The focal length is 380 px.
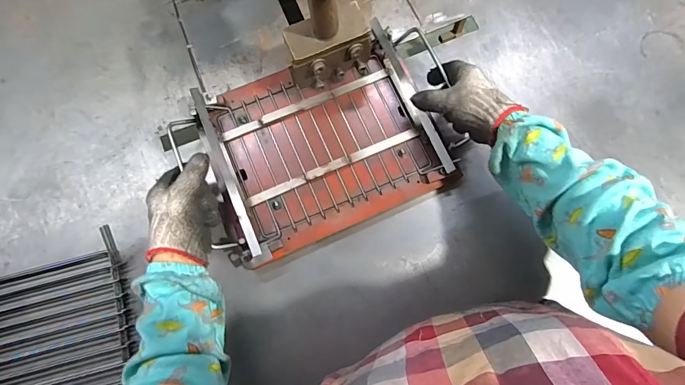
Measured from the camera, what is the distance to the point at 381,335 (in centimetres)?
47.4

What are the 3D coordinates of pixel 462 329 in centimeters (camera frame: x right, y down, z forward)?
(10.4, 11.9, 32.7)

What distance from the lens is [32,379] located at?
50.4 centimetres

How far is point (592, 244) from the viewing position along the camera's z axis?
358 millimetres

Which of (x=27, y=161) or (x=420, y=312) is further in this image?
(x=27, y=161)

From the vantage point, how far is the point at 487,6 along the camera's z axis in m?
0.58

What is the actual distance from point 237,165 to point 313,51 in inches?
7.11

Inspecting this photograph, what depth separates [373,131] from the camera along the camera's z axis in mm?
524

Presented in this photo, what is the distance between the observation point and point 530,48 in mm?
561

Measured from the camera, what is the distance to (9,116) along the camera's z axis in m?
0.57

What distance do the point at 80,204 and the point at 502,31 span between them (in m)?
0.66

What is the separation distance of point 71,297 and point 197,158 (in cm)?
29.0

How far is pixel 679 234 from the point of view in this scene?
12.51 inches

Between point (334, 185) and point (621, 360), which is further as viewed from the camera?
point (334, 185)

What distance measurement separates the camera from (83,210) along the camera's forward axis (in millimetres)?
532

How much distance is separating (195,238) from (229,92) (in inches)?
9.01

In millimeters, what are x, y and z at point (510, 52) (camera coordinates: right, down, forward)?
(250, -207, 562)

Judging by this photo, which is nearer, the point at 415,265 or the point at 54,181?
the point at 415,265

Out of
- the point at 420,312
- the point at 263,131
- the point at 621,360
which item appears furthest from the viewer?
the point at 263,131

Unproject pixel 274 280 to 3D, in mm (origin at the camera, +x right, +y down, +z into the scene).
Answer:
(-89, 116, 500)

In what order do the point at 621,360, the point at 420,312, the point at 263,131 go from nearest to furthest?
1. the point at 621,360
2. the point at 420,312
3. the point at 263,131

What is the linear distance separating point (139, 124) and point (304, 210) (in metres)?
0.28

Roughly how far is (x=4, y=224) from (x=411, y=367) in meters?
0.58
